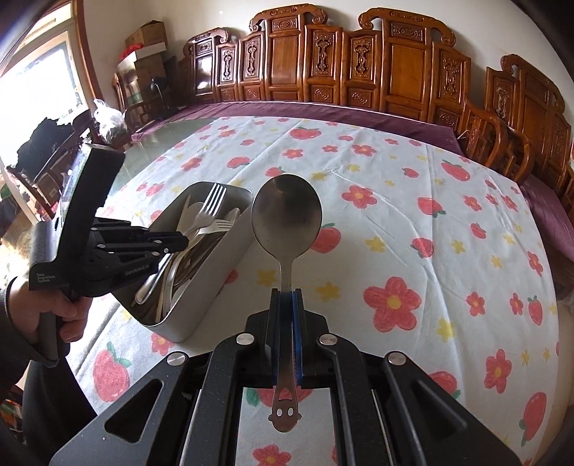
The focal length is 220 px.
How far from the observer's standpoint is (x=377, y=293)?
229 millimetres

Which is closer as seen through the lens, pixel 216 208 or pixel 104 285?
pixel 104 285

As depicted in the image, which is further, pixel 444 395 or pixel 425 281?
pixel 425 281

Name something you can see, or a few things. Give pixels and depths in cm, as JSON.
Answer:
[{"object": "big steel spoon", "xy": [286, 215], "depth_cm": 13.0}, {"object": "tin", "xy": [201, 290], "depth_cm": 21.6}]

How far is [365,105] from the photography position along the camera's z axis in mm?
963

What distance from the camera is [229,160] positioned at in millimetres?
457

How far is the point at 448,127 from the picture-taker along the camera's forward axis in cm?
78.4

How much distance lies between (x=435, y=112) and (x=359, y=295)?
1131 millimetres

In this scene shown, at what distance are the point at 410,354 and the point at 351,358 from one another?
0.551 feet

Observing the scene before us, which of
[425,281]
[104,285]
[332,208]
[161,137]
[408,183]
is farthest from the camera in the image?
[161,137]

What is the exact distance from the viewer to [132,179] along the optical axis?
49.0 centimetres

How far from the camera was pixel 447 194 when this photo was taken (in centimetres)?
32.4

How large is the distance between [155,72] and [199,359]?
2.18m

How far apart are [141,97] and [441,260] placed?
2096mm

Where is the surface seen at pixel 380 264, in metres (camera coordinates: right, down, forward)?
(0.116, 0.027, 0.252)

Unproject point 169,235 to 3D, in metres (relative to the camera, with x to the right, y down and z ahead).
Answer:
(-0.131, -0.007, 0.226)

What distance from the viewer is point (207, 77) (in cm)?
127.6

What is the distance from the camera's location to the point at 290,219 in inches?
5.13
